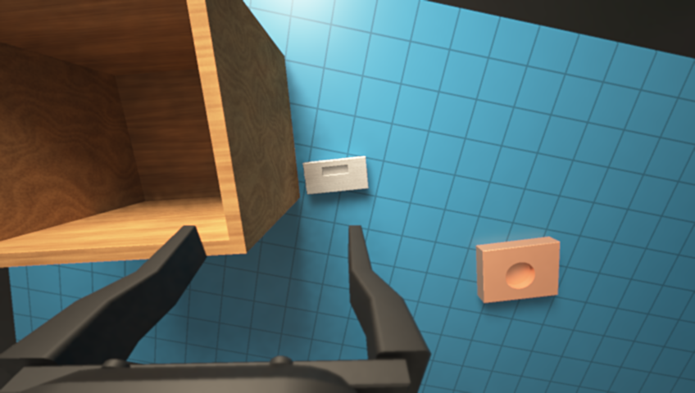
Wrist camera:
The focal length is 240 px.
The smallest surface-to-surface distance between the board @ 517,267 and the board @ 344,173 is 6.2 inches.
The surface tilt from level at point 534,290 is 0°.
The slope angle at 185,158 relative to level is 0°.
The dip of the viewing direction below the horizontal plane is 78°.
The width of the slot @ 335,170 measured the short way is 0.4 inches.
